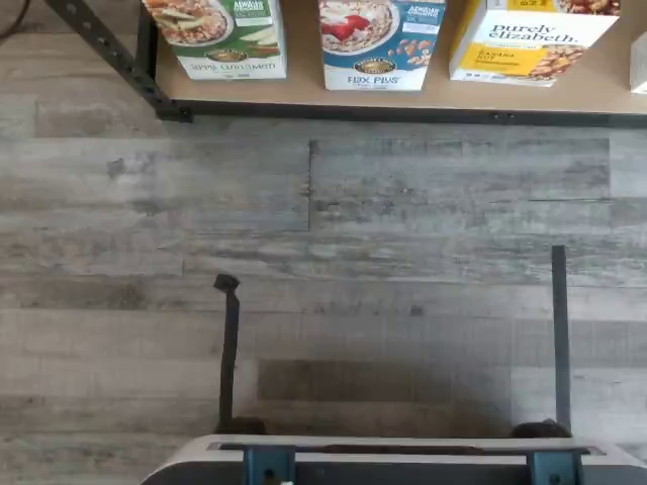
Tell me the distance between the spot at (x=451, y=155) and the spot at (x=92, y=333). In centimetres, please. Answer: 57.1 centimetres
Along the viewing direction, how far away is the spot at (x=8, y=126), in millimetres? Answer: 897 millimetres
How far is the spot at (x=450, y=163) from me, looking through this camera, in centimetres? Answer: 86.9 centimetres
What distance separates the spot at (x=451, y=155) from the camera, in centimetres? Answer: 86.9 centimetres
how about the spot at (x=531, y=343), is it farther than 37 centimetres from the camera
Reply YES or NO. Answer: YES
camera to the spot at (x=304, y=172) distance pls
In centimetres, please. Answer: 87.4 centimetres
